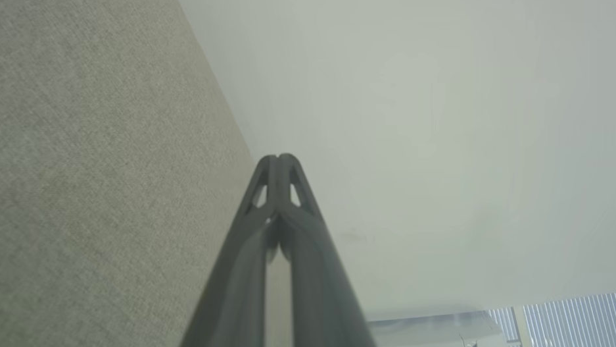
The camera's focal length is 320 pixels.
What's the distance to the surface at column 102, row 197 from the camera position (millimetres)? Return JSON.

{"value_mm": 183}

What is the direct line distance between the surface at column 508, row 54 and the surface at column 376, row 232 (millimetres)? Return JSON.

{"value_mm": 545}

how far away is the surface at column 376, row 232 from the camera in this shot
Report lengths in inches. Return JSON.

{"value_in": 36.8}

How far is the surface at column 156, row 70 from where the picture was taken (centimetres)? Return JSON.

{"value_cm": 25.5}

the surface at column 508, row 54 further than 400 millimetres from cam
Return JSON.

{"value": true}

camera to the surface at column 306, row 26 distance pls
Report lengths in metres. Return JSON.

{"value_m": 0.557}

